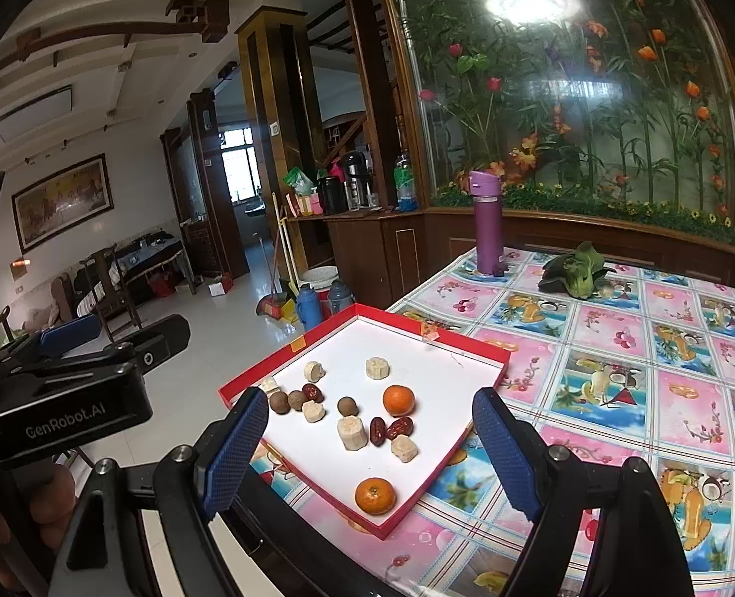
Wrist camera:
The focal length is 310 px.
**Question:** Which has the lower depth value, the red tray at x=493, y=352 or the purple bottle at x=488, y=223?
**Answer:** red tray

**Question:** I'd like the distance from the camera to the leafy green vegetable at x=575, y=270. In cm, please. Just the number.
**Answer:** 42.7

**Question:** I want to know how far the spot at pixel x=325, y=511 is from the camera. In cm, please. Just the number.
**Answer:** 21.0

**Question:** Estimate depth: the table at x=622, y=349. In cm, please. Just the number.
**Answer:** 30.9

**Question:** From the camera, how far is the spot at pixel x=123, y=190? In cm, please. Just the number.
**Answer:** 328.2

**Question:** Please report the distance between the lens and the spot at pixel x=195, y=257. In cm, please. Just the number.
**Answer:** 376.4

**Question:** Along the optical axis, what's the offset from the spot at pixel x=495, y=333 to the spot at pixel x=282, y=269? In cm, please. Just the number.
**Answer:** 192.1

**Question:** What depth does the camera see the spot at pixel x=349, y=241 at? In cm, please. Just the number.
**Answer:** 174.6

